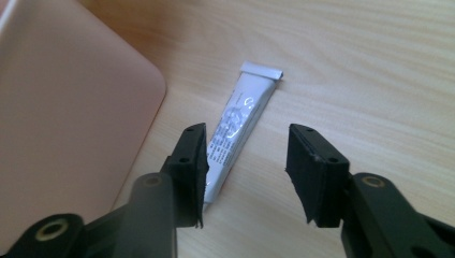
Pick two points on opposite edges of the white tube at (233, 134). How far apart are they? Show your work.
Real size ≈ 2.4 cm
Opposite edges: (218, 126), (245, 141)
Size in the image = √((245 - 218)² + (141 - 126)²) = 31 px
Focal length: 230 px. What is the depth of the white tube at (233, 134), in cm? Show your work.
Depth = focal length · real size / size in the image = 230 · 2.4 / 31 = 17.8 cm
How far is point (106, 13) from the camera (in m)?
0.240
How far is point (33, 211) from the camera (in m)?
0.131
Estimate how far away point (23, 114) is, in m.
0.106
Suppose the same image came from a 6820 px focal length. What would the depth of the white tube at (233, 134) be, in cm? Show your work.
Depth = focal length · real size / size in the image = 6820 · 2.4 / 31 = 528.0 cm
